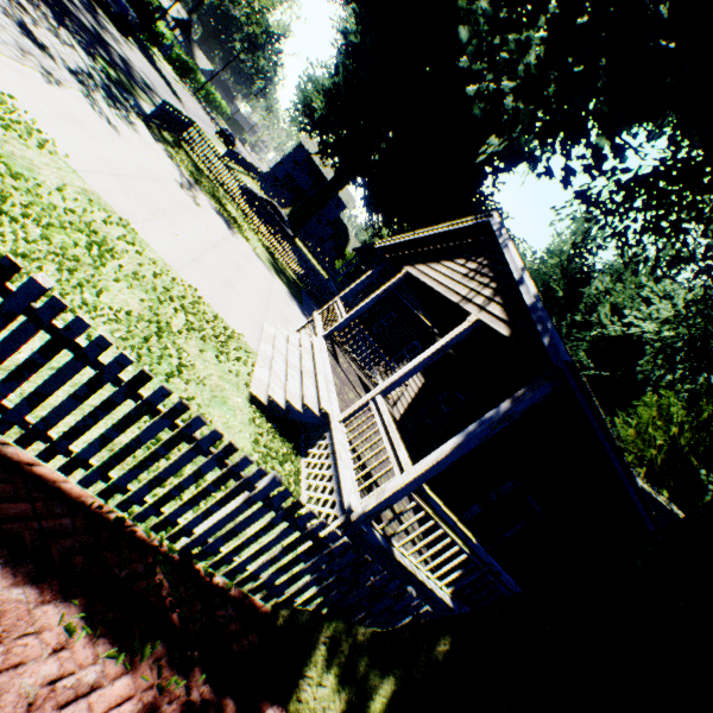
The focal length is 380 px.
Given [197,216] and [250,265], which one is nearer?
[197,216]

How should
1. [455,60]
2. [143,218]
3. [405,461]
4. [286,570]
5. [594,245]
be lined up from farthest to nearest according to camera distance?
[455,60]
[594,245]
[143,218]
[405,461]
[286,570]

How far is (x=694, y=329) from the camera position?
12.8 m

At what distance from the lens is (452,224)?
10.5 metres

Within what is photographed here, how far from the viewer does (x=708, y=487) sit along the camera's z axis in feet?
44.4

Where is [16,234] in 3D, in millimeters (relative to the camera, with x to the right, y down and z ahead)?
(-4274, -1533, 4876)

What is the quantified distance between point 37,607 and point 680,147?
1550cm

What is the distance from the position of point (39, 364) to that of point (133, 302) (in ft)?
11.8

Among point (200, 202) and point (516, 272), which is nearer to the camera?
point (516, 272)

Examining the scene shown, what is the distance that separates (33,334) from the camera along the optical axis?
2.89 m

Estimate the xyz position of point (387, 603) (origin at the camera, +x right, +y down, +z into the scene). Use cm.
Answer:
(39, 303, 471)

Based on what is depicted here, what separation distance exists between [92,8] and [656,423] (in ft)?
128

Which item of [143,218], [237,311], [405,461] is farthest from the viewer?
[237,311]

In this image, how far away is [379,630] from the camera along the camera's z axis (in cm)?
392

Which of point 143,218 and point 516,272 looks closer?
point 516,272

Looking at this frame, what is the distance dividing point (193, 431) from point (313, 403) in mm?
4705

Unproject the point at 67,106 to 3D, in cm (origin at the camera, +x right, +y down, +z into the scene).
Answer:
(-705, -611, 939)

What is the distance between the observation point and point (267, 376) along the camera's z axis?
8647mm

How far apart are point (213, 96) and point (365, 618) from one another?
88.8 meters

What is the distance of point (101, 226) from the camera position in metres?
6.97

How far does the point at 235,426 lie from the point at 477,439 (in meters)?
3.89

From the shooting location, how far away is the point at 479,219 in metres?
9.56

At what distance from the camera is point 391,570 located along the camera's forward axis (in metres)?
6.11
